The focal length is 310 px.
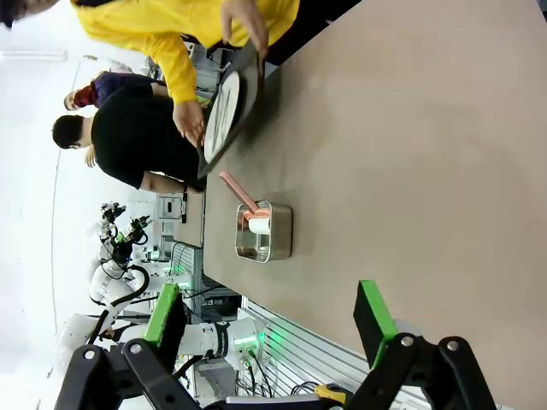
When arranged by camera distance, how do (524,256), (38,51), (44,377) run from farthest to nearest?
(38,51), (44,377), (524,256)

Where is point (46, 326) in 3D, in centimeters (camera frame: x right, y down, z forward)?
(-352.0, 179.7, 365.0)

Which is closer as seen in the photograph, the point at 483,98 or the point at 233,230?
the point at 483,98

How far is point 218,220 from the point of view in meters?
1.058

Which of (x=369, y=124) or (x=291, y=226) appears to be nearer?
(x=369, y=124)

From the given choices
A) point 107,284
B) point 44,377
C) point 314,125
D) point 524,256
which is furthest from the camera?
point 44,377

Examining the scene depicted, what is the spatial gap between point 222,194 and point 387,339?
97.2 cm

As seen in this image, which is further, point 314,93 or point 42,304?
point 42,304

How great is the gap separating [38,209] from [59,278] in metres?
1.063

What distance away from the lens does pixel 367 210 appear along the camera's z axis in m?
0.443

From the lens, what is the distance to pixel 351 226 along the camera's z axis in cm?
47.2

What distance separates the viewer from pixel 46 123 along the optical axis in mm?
3695

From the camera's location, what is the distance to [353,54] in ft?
1.584

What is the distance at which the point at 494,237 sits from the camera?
0.874ft

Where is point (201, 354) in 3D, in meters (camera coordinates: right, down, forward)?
(-0.249, 0.493, 0.965)

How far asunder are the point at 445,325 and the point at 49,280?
502.1 centimetres

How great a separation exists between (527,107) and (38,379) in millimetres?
5217

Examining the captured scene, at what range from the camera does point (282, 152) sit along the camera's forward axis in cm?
68.4

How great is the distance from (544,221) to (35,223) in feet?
16.766

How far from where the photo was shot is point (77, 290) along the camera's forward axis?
392.4cm

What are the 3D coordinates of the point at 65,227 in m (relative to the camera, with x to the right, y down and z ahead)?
(-3.082, 0.253, 3.872)

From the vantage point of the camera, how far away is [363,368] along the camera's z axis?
1.957ft

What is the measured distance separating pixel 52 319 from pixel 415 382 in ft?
17.210
